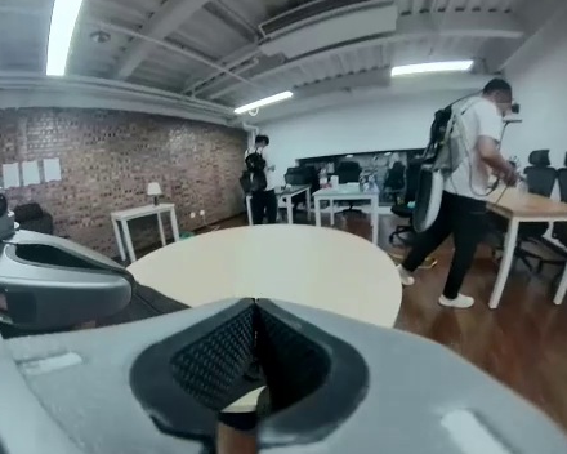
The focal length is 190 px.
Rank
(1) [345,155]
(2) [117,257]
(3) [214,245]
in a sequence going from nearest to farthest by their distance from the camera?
(3) [214,245] → (2) [117,257] → (1) [345,155]

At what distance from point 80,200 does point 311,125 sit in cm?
456.0

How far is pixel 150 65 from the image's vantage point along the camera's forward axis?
1.746 meters

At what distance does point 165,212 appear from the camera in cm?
296.0

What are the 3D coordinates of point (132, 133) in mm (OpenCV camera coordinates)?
(-2322, -1399, 2227)

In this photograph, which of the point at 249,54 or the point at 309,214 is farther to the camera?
the point at 309,214

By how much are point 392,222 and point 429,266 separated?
5.439 feet

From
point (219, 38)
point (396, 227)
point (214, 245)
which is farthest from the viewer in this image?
point (396, 227)

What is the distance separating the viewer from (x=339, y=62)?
2.690 meters

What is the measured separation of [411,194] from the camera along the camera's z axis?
8.547 ft

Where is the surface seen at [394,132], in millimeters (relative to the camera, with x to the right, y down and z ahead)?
(2309, -1832, 3419)

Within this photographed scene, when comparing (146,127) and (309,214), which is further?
(309,214)

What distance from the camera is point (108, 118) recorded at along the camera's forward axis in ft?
6.065

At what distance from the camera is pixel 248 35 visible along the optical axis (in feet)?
5.735

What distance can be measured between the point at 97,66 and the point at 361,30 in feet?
11.262

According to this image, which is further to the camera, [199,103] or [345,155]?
[345,155]

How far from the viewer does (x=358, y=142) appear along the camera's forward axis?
3821mm

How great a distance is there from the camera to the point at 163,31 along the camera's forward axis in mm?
1084

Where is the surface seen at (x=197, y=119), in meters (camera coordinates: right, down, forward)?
(-1.673, -2.117, 3.224)

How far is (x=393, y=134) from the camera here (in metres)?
3.452

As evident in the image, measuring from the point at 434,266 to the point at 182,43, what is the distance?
157.56 inches

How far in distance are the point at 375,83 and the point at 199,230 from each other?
172.36 inches

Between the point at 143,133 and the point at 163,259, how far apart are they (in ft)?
9.401
